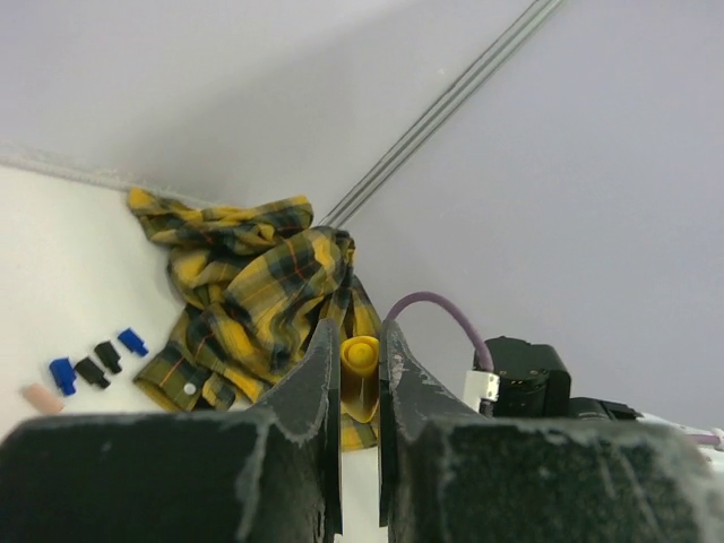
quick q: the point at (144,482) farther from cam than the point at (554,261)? no
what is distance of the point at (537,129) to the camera 82.7cm, roughly.
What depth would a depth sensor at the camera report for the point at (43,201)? Looks like 50.9cm.
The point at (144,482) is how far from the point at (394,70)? 81.8cm
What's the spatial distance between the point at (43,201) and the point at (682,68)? Looks like 95.9cm.
